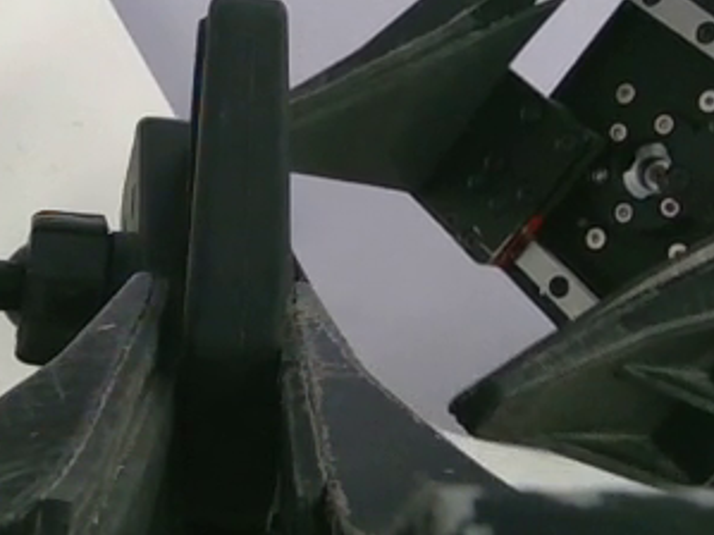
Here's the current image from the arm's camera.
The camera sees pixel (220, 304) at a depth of 5 inches.
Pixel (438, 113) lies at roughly 12 inches from the camera.
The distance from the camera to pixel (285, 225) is 5 inches.
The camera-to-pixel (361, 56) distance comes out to 11 inches.
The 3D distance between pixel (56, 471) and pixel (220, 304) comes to 2 inches.
